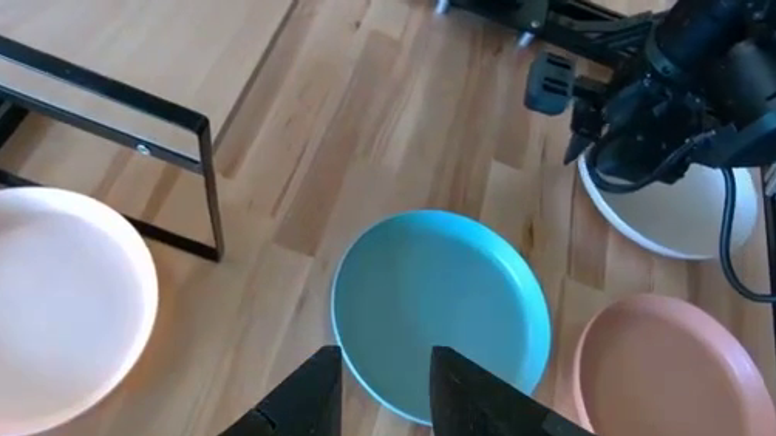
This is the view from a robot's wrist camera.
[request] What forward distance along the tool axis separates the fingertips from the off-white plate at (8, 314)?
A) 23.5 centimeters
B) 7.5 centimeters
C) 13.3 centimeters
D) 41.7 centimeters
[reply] A
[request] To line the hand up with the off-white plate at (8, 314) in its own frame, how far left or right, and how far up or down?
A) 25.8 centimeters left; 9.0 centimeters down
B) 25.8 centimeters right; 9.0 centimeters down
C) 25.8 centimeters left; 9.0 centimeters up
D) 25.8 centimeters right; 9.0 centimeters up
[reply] A
